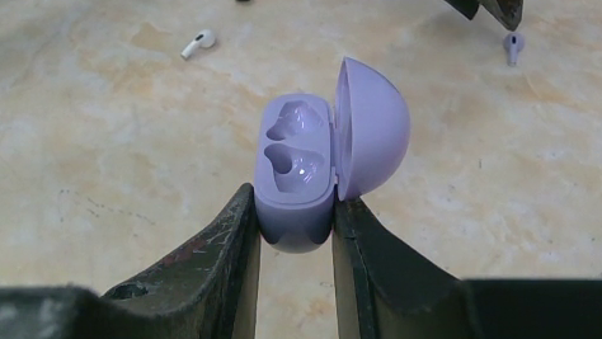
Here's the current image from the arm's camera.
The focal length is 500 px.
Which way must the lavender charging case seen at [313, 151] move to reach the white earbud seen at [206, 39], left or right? left
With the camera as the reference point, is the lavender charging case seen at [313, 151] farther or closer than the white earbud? closer
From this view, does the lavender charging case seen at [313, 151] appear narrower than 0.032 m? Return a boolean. false
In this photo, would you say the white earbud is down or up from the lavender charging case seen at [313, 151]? up
